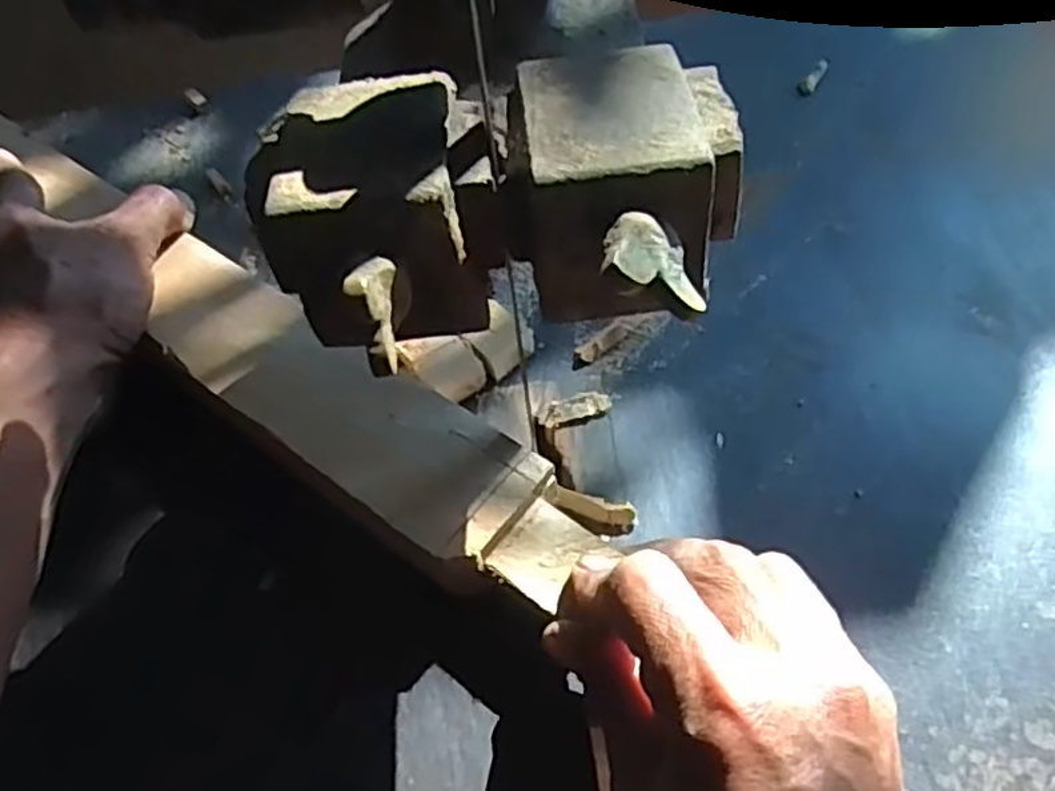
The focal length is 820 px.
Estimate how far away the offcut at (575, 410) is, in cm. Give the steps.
Endpoints: (538, 421), (611, 399)
Physical span ≈ 3.1 cm
Span in pixels = √((611 - 538)² + (421 - 399)²) = 76 px
Distance from the camera = focal length · physical span / span in pixels = 820 · 3.1 / 76 = 33.4 cm
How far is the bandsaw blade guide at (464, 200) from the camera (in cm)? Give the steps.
Endpoints: (252, 224), (743, 157)
Physical span ≈ 11.7 cm
Span in pixels = √((743 - 252)² + (224 - 157)²) = 496 px
Distance from the camera = focal length · physical span / span in pixels = 820 · 11.7 / 496 = 19.3 cm
